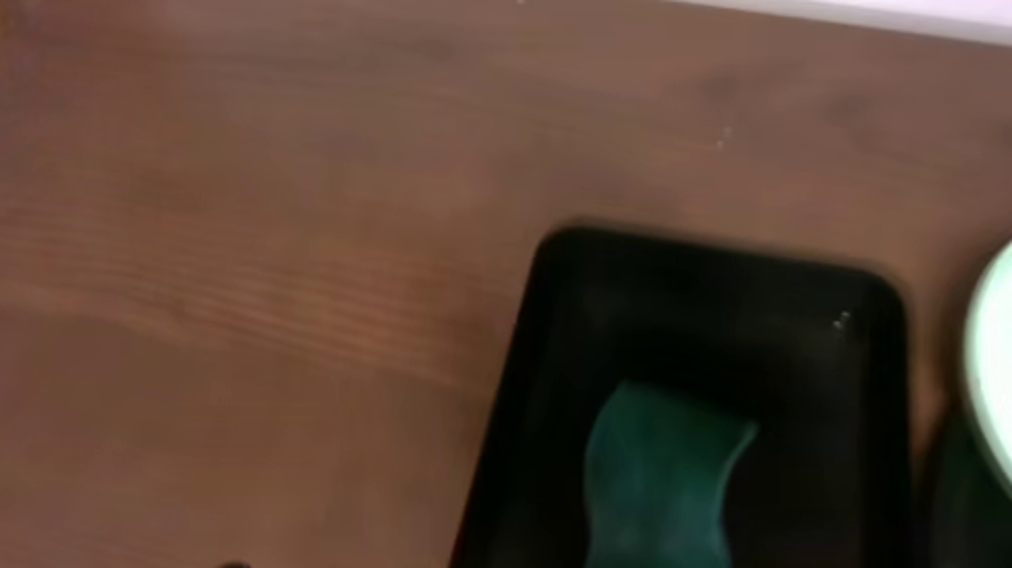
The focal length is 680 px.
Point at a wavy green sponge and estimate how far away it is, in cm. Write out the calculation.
Pixel: (658, 535)
Edge pixels: (587, 523), (729, 554)
Size in pixels = √((729 - 587)² + (554 - 523)²) = 145 px
Real size ≈ 6.1 cm
Distance from the camera = focal length × real size / size in pixels = 680 × 6.1 / 145 = 28.6 cm
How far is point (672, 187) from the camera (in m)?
0.408
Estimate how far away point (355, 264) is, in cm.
38.5
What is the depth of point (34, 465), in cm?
33.3
